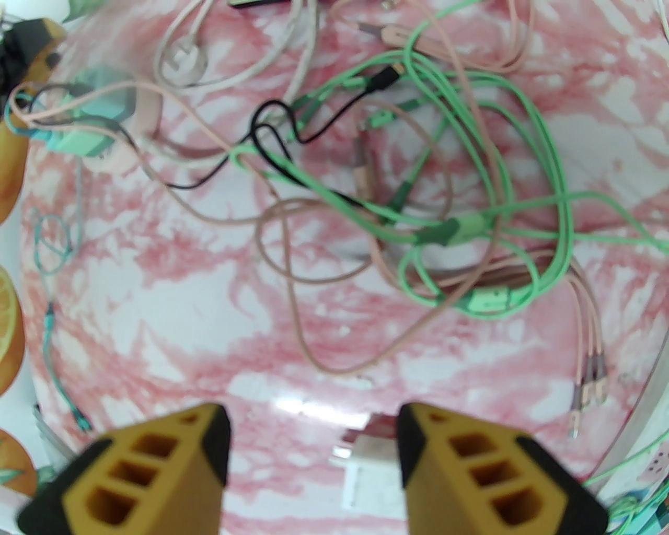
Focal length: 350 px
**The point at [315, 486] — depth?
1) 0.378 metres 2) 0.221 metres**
2

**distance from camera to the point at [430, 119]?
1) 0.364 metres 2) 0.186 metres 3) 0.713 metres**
2

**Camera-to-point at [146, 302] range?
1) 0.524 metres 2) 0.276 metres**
2

